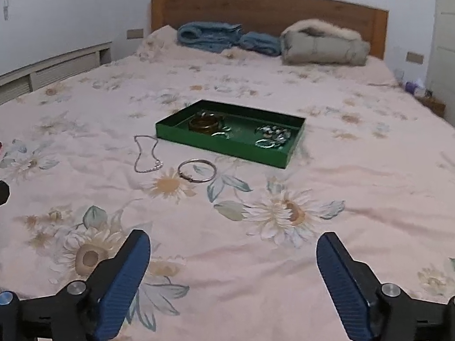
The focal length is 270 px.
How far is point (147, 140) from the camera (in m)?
0.586
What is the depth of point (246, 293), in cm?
27.5
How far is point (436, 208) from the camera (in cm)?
38.4
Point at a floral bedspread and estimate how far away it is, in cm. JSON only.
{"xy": [233, 338], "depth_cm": 22.8}
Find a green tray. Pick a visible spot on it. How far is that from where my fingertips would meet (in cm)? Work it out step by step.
Where the fingertips would meet: at (236, 236), depth: about 12.9 cm
Green tray: at (243, 121), depth: about 70.5 cm
Ahead = object depth - fingertip depth = 70.5 - 12.9 = 57.6 cm
Right of the fingertips: about 2.4 cm
Down from the fingertips: about -14.3 cm
Distance = sqrt(ahead^2 + right^2 + down^2) = sqrt(57.6^2 + 2.4^2 + (-14.3)^2) = 59.4 cm
